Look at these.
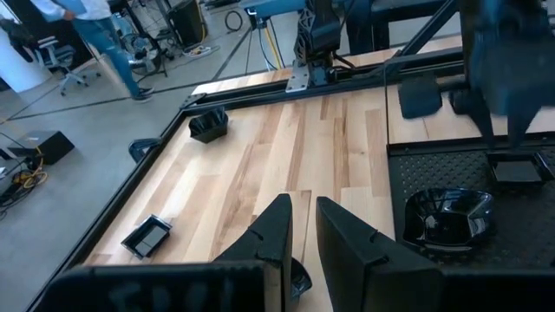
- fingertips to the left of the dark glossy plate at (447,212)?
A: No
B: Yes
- B
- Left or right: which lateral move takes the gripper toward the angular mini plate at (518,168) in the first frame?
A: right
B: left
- A
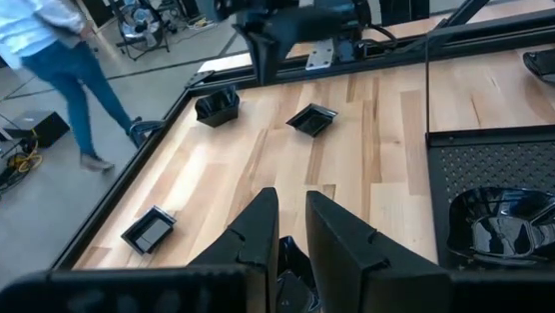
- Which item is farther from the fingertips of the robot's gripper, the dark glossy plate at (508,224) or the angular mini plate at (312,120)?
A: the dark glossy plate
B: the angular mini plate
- B
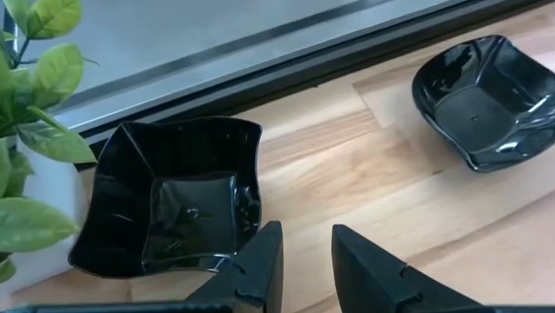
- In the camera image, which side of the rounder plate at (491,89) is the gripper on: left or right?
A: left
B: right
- A
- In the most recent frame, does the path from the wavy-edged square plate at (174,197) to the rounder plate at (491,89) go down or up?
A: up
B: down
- A
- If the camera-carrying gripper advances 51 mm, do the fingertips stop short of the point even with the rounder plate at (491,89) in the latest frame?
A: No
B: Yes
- B
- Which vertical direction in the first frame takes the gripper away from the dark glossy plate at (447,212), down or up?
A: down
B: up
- B
